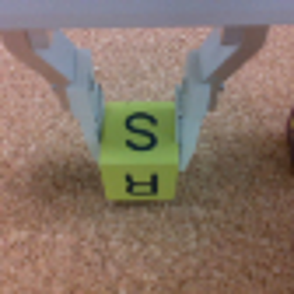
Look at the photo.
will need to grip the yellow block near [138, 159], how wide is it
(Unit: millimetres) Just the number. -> 34
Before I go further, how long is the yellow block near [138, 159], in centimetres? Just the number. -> 4.8
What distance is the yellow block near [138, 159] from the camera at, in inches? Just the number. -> 6.6
